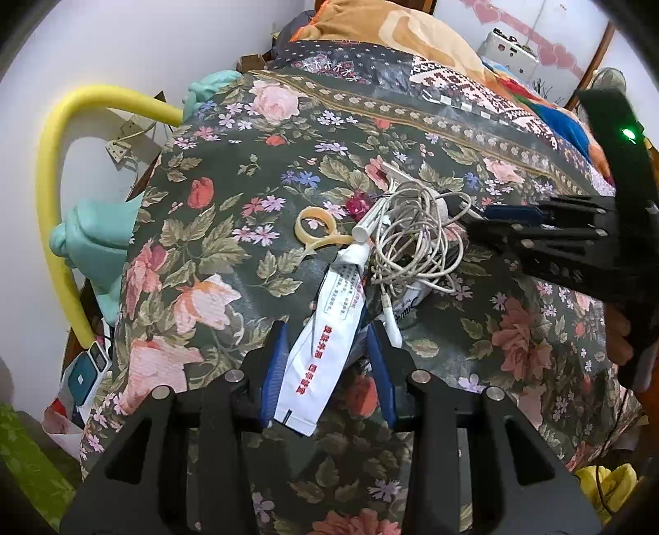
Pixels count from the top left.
The camera sees the floral bedcover at pixel (231, 197) at a depth of 15.9 centimeters.
The camera sees point (263, 459) at a depth of 9.7 centimeters.
The camera sees point (252, 105) at a depth of 19.5 centimeters.
The camera sees point (311, 348) at a depth of 11.4 centimeters.
The camera sees point (501, 198) at a depth of 20.4 centimeters.
